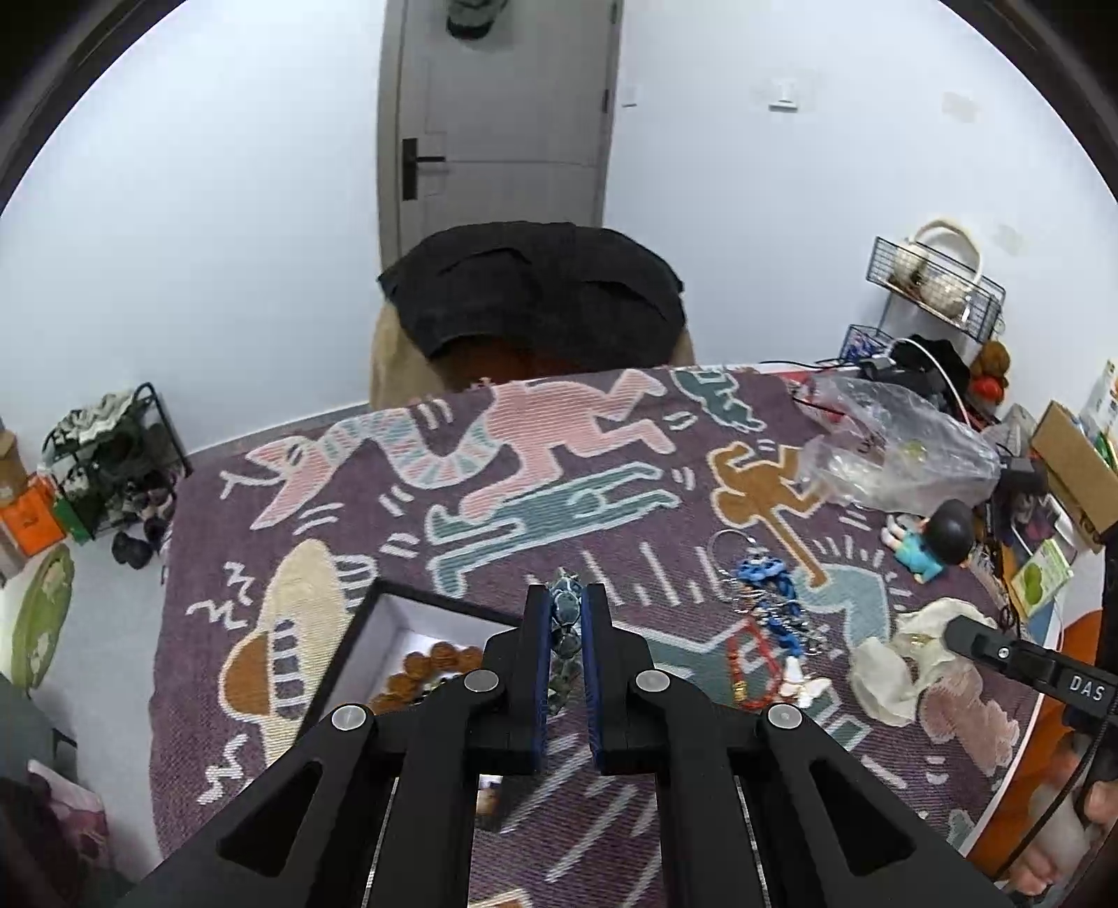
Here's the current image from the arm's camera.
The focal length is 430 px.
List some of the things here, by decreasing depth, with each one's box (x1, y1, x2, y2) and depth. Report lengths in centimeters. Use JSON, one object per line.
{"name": "black jacket", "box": [379, 221, 685, 372], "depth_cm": 60.5}
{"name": "clear plastic bag", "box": [794, 374, 1000, 516], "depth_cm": 38.5}
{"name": "blue keychain", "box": [734, 557, 807, 657], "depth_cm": 27.9}
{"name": "cardboard box", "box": [298, 578, 518, 736], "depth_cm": 25.2}
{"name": "red cord bracelet", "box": [727, 616, 783, 711], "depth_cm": 24.7}

